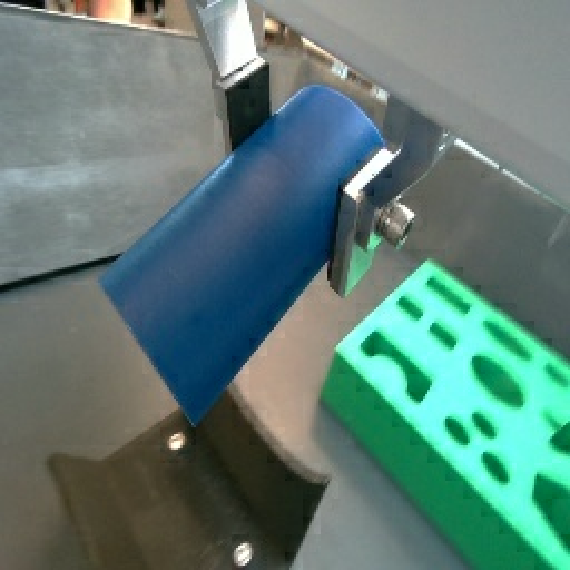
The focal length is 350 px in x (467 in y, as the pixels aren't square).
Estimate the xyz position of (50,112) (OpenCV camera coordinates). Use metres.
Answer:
(-0.235, -0.133, 0.354)

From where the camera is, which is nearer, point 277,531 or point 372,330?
point 277,531

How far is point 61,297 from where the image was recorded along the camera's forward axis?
0.326m

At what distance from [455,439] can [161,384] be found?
0.251m

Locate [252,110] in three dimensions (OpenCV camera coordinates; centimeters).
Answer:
(-1.1, -5.6, 14.8)

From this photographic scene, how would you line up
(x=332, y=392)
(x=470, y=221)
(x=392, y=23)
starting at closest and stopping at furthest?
(x=392, y=23) → (x=332, y=392) → (x=470, y=221)

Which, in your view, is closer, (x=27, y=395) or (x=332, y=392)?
(x=27, y=395)

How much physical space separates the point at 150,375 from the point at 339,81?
1.694ft

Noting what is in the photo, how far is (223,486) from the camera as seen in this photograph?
246 millimetres

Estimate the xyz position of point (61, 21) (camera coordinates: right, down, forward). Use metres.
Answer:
(-0.237, -0.216, 0.375)

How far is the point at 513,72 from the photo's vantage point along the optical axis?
0.188ft

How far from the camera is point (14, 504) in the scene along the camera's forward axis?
0.697 feet

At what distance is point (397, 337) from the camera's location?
338 millimetres

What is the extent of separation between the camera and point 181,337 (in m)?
0.106

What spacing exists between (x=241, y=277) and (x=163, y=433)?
18.6 cm

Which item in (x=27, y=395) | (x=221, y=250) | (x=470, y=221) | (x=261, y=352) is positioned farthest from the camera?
(x=470, y=221)

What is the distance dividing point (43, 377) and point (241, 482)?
0.550 feet

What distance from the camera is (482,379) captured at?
0.368m

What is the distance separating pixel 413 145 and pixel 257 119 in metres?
0.073

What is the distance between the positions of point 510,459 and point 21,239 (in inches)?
17.65

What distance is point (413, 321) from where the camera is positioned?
1.189ft

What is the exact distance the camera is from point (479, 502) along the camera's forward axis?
0.247 metres

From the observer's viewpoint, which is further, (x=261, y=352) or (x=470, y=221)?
(x=470, y=221)
